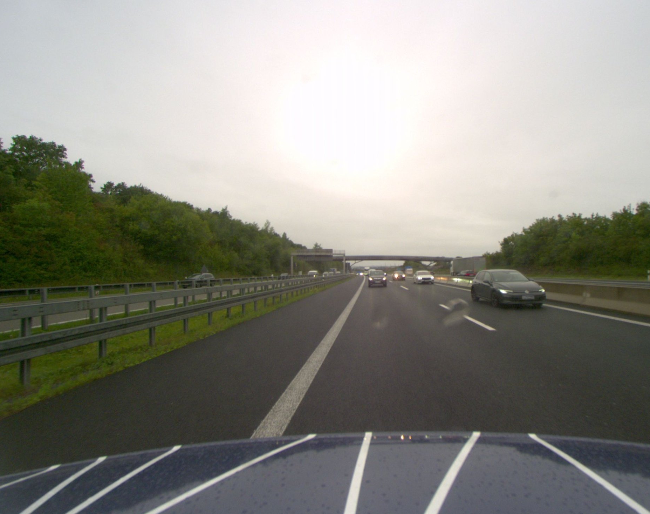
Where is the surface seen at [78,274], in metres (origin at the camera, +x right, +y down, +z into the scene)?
(-23.08, 1.81, 34.34)

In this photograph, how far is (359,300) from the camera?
57.2 ft

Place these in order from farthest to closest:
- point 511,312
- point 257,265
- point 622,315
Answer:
point 257,265
point 511,312
point 622,315

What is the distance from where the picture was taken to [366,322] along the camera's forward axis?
1006 centimetres

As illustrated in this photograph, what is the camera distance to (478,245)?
5474 cm

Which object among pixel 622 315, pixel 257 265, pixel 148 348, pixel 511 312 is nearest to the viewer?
pixel 148 348

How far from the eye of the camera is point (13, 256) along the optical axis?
97.6 ft

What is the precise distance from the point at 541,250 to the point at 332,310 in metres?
57.7

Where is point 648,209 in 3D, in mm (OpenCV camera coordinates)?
(41614, -6153, 35677)

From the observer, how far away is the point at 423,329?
8.44m

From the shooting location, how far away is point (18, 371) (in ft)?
15.7

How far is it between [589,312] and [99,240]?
1700 inches

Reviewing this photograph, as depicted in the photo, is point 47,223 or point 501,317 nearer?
point 501,317

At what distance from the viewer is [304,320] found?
11374 mm

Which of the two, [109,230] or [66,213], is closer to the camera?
[66,213]

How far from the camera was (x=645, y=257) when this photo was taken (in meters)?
32.2

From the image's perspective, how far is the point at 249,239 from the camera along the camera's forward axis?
75.3m

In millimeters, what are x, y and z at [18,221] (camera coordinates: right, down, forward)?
(-26227, -2913, 32285)

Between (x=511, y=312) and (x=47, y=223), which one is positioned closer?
(x=511, y=312)

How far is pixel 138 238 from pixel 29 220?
56.9 feet

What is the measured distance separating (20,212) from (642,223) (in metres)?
65.1

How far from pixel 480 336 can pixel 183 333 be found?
7.79 meters

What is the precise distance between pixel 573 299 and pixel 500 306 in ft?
8.76
